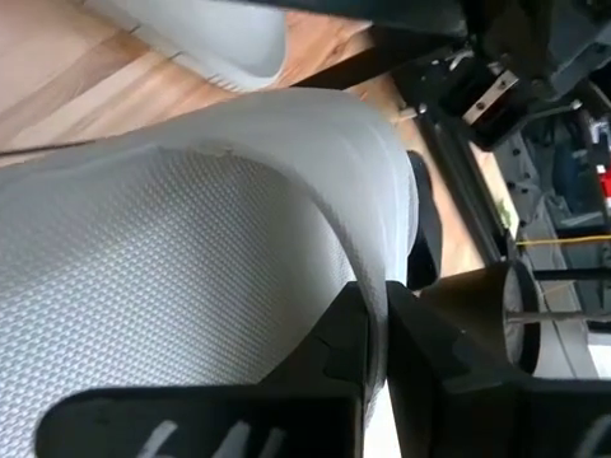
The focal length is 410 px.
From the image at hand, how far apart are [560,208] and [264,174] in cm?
407.8

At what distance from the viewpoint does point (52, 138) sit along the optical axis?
8.12 inches

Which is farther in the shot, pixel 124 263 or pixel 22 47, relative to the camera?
pixel 22 47

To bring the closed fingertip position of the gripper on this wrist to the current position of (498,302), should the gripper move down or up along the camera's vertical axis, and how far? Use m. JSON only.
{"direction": "down", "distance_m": 0.049}

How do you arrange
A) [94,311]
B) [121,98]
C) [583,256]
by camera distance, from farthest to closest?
[583,256], [121,98], [94,311]

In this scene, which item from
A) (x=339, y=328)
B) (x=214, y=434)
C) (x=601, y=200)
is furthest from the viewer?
(x=601, y=200)

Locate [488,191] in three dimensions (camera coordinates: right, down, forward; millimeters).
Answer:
(268, -55, 584)

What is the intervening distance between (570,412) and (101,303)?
104 millimetres

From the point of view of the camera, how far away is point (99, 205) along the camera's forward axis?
4.29 inches

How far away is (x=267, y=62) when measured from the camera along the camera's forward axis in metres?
0.29

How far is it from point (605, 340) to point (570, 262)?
1890mm

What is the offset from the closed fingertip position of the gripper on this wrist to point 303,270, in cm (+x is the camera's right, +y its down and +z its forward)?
(-1.9, -0.6, 1.7)

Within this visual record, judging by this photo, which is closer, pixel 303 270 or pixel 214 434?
pixel 214 434

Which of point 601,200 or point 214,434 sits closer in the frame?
point 214,434

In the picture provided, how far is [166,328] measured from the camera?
11.4 cm

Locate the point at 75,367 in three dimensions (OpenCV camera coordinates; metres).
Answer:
(-0.056, 0.034, 0.105)

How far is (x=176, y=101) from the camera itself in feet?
0.84

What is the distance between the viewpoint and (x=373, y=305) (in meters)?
0.09

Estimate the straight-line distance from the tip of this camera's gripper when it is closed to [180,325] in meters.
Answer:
0.05

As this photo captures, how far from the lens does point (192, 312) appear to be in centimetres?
11.6

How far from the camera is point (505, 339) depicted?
360 millimetres

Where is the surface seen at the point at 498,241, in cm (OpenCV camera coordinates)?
(29.6, 1.8, 60.9)

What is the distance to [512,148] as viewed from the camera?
354.2cm

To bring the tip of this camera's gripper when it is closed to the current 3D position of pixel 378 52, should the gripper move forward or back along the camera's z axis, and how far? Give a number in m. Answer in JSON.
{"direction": "forward", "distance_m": 0.053}

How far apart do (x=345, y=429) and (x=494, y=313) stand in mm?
374

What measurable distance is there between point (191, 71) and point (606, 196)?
2.54m

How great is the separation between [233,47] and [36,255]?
211 mm
